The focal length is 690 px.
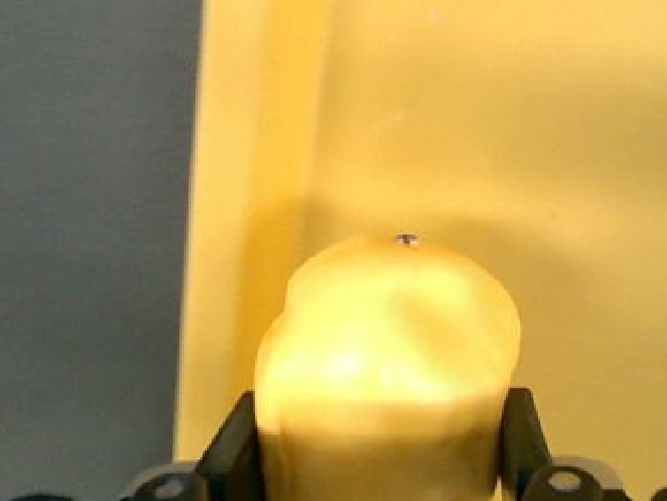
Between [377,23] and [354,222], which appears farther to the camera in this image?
[354,222]

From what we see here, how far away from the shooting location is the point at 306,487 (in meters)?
0.144

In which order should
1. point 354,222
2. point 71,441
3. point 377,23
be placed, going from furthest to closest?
point 71,441 > point 354,222 > point 377,23

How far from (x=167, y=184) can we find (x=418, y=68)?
0.081 meters

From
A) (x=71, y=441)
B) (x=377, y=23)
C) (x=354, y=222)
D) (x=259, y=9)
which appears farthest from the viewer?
(x=71, y=441)

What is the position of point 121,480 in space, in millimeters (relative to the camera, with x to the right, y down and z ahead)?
(-73, 80, 260)

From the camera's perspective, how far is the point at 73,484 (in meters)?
0.264

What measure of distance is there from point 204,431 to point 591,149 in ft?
0.448

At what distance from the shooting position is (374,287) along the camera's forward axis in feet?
0.471

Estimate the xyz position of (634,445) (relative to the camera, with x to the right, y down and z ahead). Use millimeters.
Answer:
(100, 65, 221)

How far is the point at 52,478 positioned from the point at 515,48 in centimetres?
21.7

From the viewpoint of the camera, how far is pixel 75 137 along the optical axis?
206 mm

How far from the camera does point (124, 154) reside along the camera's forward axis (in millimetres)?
205

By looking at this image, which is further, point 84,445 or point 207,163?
point 84,445

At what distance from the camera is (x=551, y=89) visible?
0.579 ft

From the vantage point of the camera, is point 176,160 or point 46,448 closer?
point 176,160

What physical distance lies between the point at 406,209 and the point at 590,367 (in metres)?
0.079

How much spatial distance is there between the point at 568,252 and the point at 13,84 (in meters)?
0.165

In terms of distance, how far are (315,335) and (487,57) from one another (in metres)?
0.088

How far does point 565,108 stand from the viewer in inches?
7.02

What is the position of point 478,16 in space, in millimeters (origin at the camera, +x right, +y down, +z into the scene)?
(38, -61, 172)

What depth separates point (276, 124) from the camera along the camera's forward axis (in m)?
0.174

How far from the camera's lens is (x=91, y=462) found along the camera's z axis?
259 millimetres
